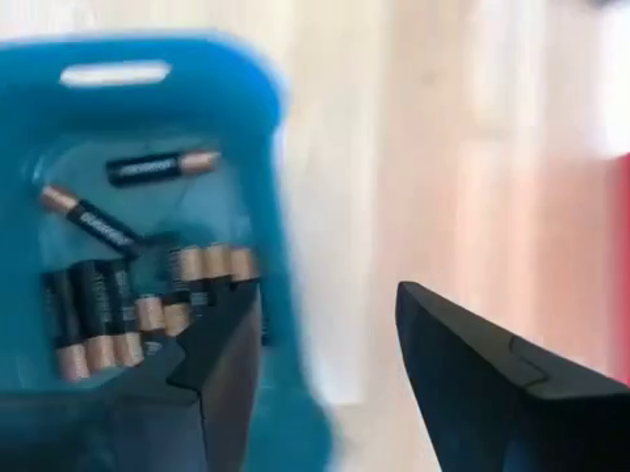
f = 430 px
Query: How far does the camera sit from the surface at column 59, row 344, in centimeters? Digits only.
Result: 16.3
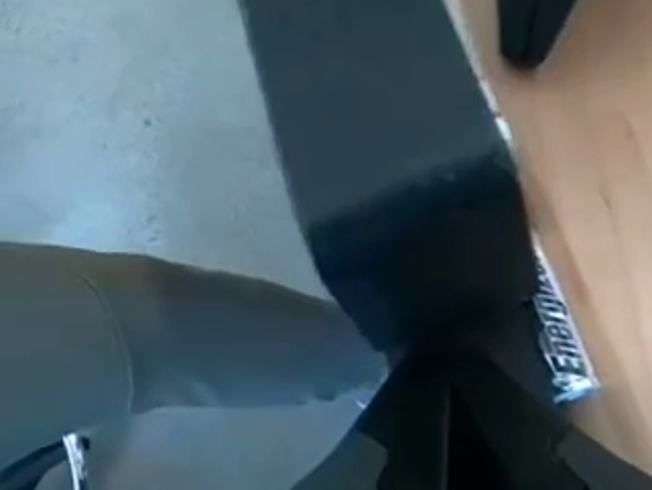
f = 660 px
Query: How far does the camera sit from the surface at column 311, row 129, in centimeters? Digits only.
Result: 7.2
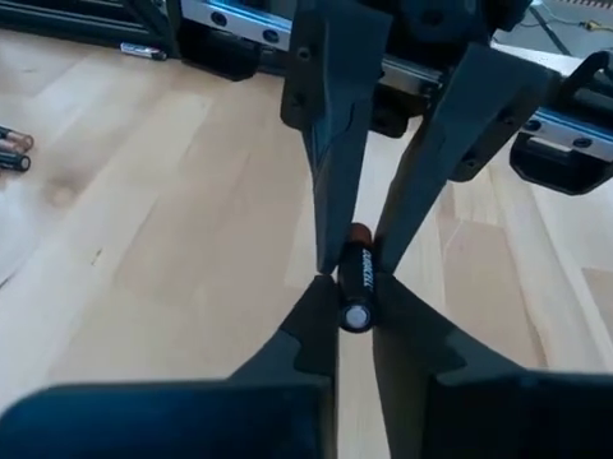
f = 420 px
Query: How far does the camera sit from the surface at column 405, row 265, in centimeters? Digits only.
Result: 25.8
